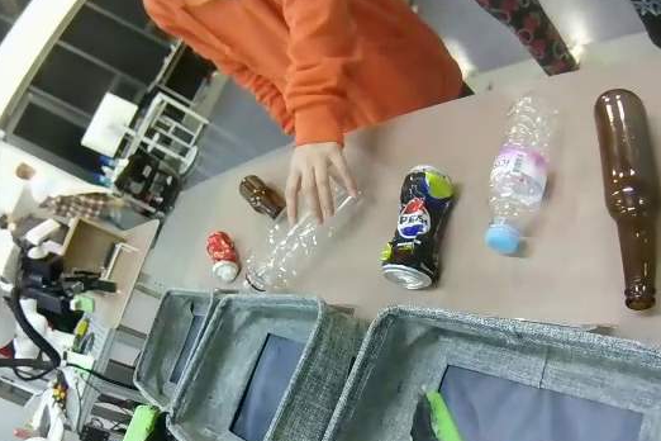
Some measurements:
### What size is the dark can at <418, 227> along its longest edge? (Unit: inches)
5.4 inches

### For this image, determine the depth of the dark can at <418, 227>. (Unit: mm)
466 millimeters

